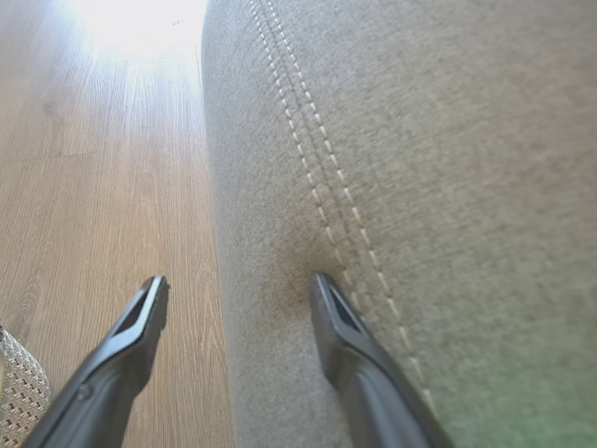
How far does pixel [217, 395] lie from the point of view of this shot? (Unit: inches) Number only.
=> 14.7
distance from camera to pixel [55, 366]? (Unit: inches) Number only.
=> 14.2
Find the distance between pixel [272, 15] and the camera. (Unit: inches) Number only.
=> 7.0
